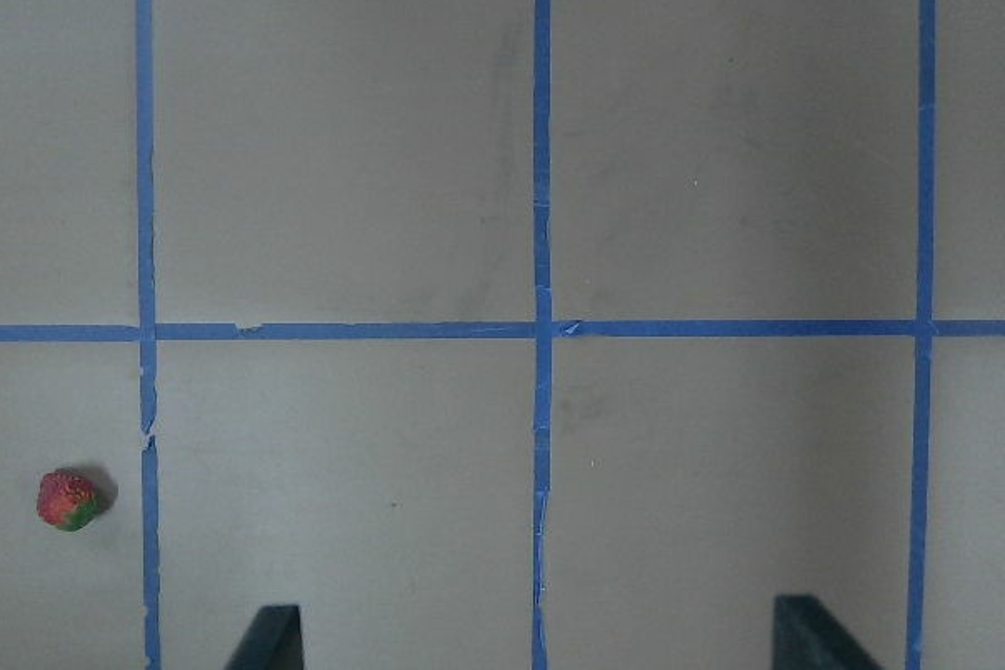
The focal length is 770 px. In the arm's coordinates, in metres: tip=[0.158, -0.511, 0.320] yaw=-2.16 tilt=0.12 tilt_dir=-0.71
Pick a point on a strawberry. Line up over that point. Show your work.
Strawberry: pixel (65, 494)
Where the gripper would land: (492, 443)
Offset right in the picture ≈ -0.252 m
Offset up in the picture ≈ -0.023 m
Picture right, in the arm's axes = (cos(yaw), sin(yaw)) = (cos(-2.16), sin(-2.16)) = (-0.556, -0.831)
Picture up, in the arm's axes = (-sin(yaw), cos(yaw)) = (0.831, -0.556)
Move = offset right × picture right + offset up × picture up = -0.252 × (-0.556, -0.831) + (-0.023) × (0.831, -0.556) = (0.121, 0.222) m
New position = tip + move = (0.158, -0.511) + (0.121, 0.222) = (0.279, -0.289) m
Distance to move = √(0.121² + 0.222²) = 0.253 m
Lined up already (within 0.02 m)? 0.253 ≥ 0.02, so no
